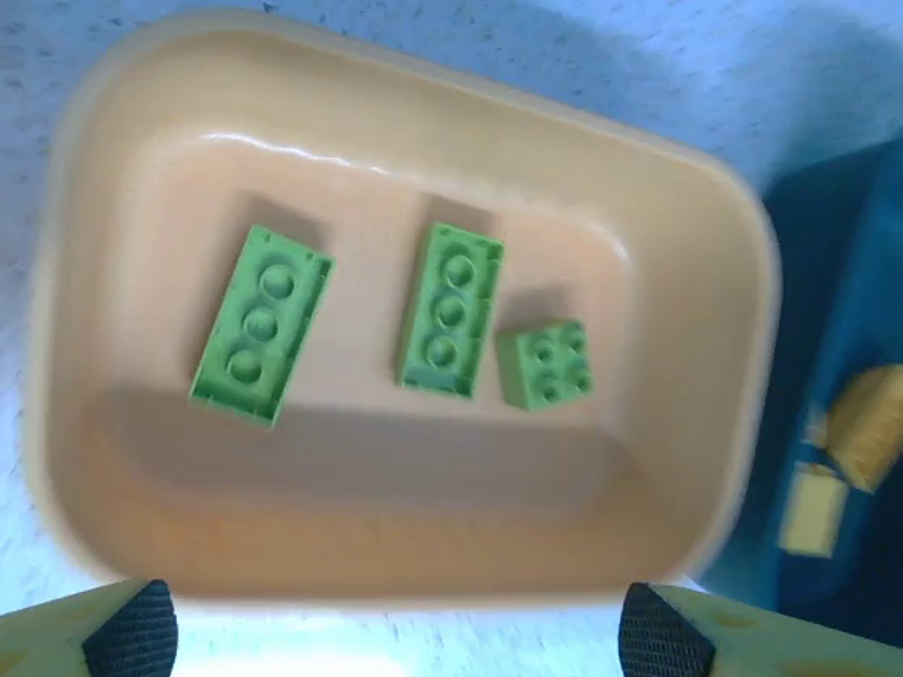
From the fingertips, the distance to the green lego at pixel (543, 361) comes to 6.8 in.
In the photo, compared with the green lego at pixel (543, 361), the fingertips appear lower.
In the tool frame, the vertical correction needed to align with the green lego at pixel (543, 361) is 1.2 in down.
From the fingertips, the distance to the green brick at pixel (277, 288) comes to 5.9 in.
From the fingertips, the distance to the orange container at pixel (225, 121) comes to 7.1 in.
